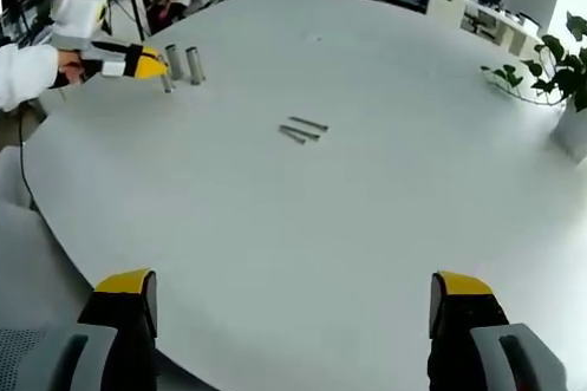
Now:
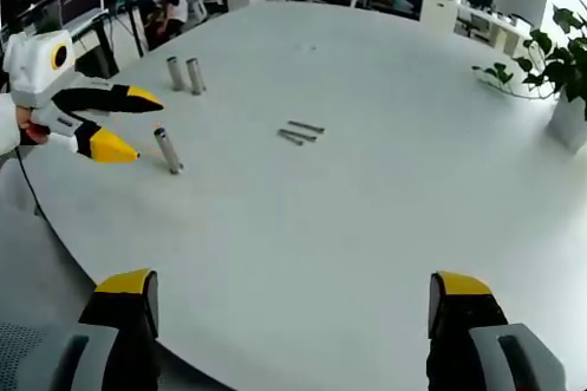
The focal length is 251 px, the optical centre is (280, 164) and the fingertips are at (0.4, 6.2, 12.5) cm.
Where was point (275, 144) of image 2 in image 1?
[277, 141]
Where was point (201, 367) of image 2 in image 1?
[195, 373]
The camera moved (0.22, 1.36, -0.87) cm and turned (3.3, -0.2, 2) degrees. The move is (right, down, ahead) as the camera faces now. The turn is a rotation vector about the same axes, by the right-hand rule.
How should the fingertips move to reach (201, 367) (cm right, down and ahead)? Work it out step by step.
Same point in image 1: (195, 373)
Lens distortion: too large to triangulate
Estimated depth: about 14.3 cm
Right of the camera: about -6.3 cm
Down from the camera: about 16.2 cm
Offset = (right, down, depth) - fingertips = (-6.3, 16.2, 14.3) - (0.4, 6.2, 12.5) = (-6.7, 10.0, 1.8) cm
Between the fingers? no
